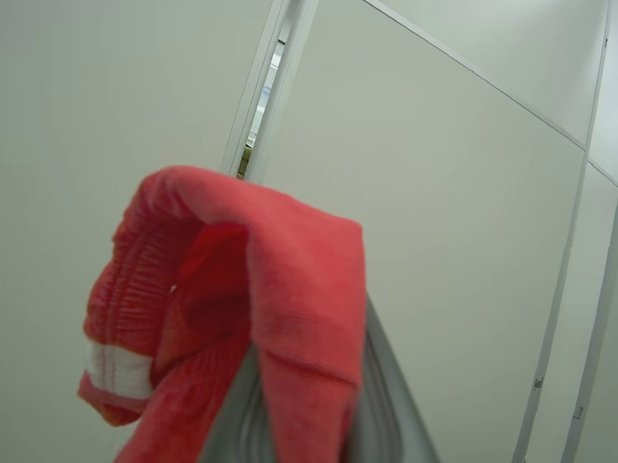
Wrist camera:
Between point column 467, row 130 and point column 16, row 445, the greater distance from the camera belongs to point column 467, row 130.
Point column 212, row 26 has a depth from the camera of 521 mm.
The distance from the camera to point column 247, row 150 comes out to 564 mm.
The estimated depth of point column 607, row 50 from the camera is 920 mm.
The range from the camera to point column 107, row 98 is 470 mm.
The distance of point column 16, row 445 from point column 247, row 150 is about 573 mm.
Measured in 3D, the distance from point column 607, row 50 to point column 107, row 98 is 1390 mm.
